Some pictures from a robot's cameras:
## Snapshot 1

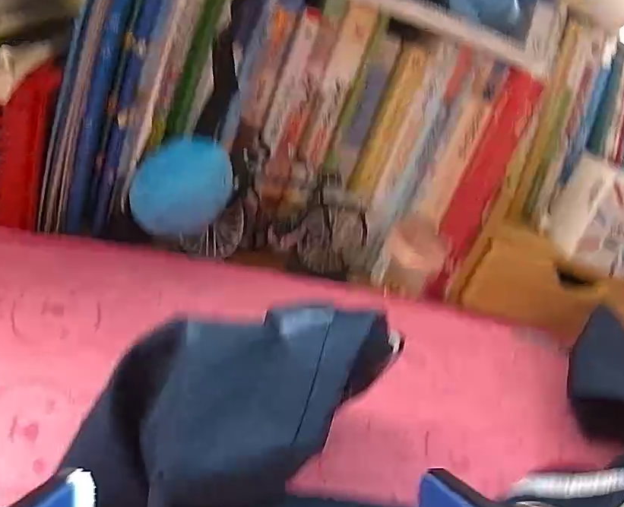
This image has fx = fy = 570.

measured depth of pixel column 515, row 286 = 20.1 inches
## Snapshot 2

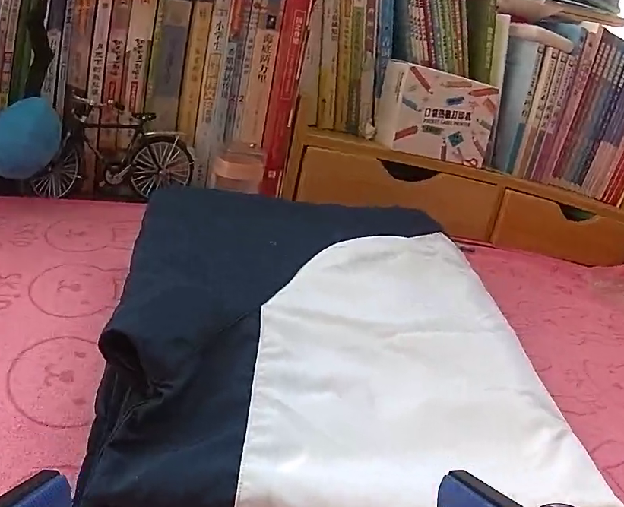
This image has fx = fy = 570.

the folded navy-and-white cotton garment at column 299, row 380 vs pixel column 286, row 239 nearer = the folded navy-and-white cotton garment at column 299, row 380
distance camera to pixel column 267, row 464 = 7.7 inches
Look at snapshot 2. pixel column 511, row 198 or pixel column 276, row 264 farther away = pixel column 511, row 198
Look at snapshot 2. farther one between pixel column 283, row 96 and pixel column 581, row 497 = pixel column 283, row 96
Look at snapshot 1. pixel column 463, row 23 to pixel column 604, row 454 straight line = 14.4 inches
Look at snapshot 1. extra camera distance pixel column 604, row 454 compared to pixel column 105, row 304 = 2.5 inches
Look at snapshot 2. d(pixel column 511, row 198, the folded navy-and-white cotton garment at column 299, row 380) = 18.6 inches
